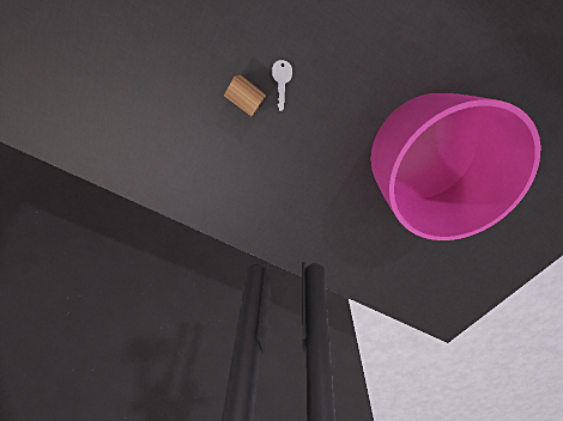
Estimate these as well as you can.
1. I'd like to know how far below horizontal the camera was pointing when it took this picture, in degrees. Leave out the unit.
63
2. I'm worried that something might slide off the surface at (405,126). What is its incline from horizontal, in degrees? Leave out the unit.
89
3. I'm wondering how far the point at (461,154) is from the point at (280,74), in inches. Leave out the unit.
9.9
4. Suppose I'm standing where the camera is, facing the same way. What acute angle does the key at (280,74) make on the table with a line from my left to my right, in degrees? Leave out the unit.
86
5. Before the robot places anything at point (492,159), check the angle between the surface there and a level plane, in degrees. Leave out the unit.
88
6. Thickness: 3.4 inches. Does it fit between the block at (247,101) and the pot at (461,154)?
Yes
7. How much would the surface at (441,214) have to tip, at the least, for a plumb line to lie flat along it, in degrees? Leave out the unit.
1
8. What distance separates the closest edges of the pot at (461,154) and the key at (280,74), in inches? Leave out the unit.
4.7
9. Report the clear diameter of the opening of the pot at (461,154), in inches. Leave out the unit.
5.5
